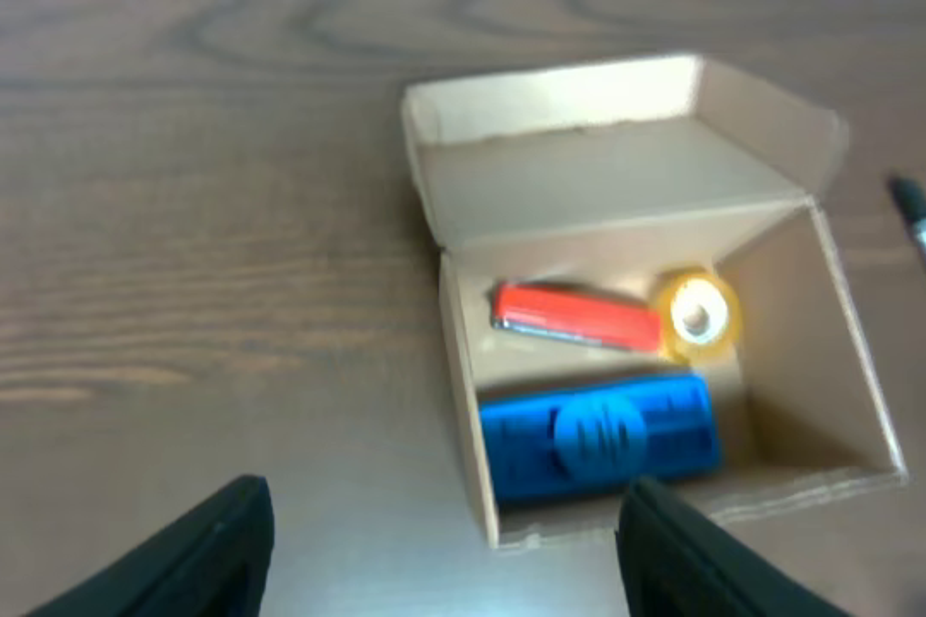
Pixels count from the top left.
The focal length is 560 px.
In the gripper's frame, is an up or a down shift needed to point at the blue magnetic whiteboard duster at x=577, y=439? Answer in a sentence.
In the tool frame, pointing straight at the blue magnetic whiteboard duster at x=577, y=439 requires the gripper to move down.

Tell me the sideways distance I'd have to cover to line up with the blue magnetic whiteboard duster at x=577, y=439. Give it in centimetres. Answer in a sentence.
The lateral shift required before the jaws line up with the blue magnetic whiteboard duster at x=577, y=439 is 7.6 cm right.

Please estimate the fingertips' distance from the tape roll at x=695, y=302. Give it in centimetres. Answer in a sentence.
The gap from the gripper tips to the tape roll at x=695, y=302 is around 30.4 cm.

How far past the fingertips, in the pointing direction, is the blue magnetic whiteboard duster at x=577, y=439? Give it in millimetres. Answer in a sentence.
Along where the gripper points, the separation between its tips and the blue magnetic whiteboard duster at x=577, y=439 is 177 mm.

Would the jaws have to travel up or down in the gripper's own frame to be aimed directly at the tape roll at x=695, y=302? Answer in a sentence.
For pointing at the tape roll at x=695, y=302, the required vertical shift in the gripper's frame is down.

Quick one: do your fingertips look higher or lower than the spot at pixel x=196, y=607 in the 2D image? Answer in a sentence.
In the 2D image, the fingertips appear higher than the spot at pixel x=196, y=607.

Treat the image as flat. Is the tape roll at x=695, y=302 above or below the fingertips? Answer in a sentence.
The tape roll at x=695, y=302 appears above the fingertips in the image.

